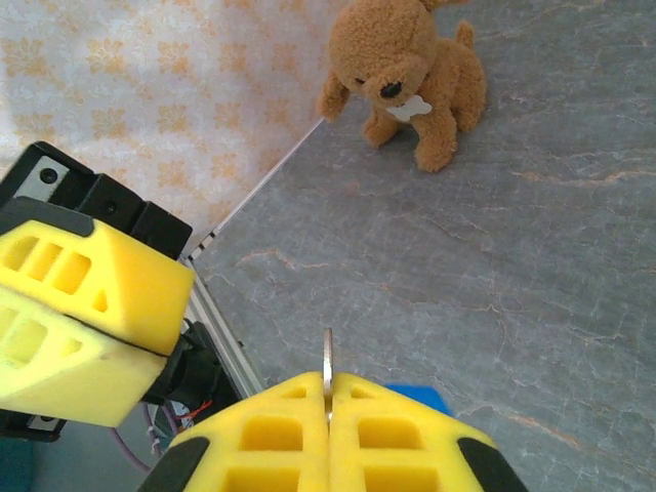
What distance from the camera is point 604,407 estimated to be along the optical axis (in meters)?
0.317

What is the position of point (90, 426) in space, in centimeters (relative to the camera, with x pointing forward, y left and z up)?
(61.3, 37.3, -28.5)

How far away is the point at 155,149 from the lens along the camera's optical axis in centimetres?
66.4

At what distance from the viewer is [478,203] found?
46.9cm

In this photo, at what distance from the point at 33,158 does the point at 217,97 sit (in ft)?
1.881

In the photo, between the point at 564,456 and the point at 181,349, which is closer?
the point at 564,456

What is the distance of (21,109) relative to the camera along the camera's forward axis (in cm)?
54.3

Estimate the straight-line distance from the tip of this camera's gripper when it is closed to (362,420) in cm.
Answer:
2.3

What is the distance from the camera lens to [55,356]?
9.3 cm

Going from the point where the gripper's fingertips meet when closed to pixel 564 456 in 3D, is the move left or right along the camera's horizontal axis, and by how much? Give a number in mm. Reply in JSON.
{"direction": "right", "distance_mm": 184}

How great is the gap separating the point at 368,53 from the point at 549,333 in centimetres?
32.4

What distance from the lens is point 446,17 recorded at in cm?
68.3

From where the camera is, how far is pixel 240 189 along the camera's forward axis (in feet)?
2.582

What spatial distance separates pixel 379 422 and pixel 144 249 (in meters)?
0.080

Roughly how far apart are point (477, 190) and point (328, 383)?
1.456 feet

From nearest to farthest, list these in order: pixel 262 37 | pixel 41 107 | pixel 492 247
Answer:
pixel 492 247, pixel 41 107, pixel 262 37

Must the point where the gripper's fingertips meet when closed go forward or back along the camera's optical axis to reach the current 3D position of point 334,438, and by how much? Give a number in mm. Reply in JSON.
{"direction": "back", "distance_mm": 29}

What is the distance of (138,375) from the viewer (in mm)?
97

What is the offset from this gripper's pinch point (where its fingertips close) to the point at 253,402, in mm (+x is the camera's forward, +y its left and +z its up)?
(-17, 15, 5)

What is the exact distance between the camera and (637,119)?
422 millimetres

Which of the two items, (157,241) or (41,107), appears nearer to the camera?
(157,241)

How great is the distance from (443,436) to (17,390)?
9.5 cm

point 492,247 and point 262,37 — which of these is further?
point 262,37

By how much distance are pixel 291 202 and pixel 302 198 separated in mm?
22

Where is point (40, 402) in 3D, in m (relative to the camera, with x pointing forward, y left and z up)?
(0.096, 0.070, -0.038)

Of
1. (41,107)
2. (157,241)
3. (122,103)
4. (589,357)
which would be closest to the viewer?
(157,241)

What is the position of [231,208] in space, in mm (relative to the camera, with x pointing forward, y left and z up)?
(795, 200, 68)
